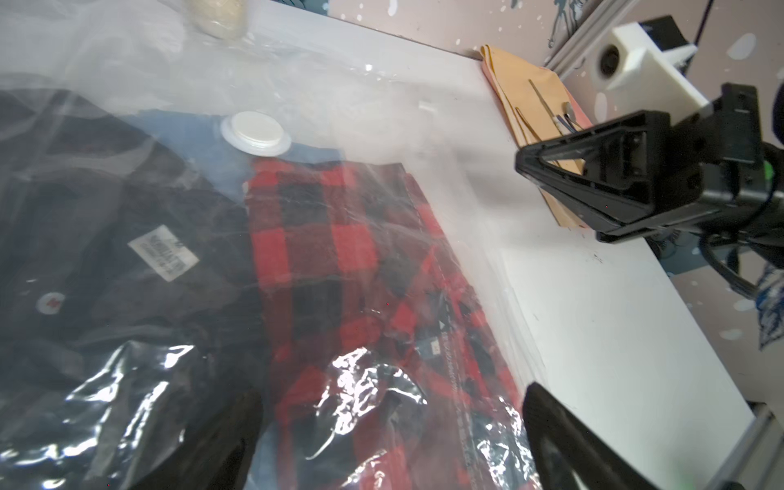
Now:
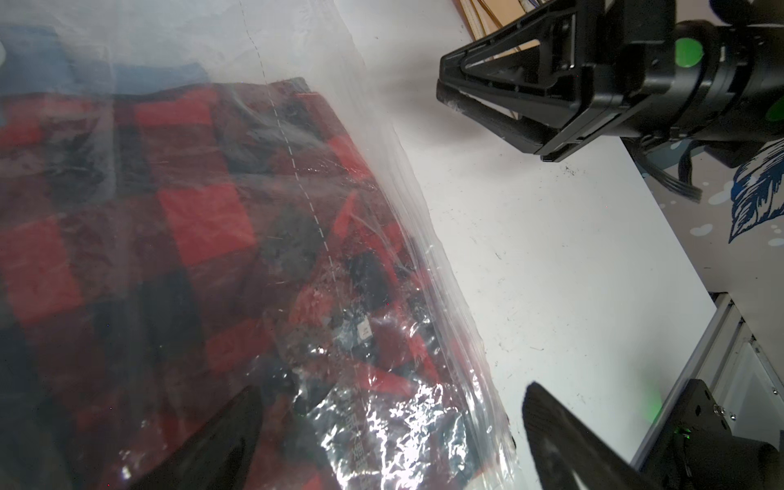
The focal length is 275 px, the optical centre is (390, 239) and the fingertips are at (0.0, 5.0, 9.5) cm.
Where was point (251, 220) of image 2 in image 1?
[373, 250]
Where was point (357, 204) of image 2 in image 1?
[436, 253]
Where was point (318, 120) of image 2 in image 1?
[411, 192]
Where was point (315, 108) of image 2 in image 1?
[409, 184]
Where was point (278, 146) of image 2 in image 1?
[389, 206]
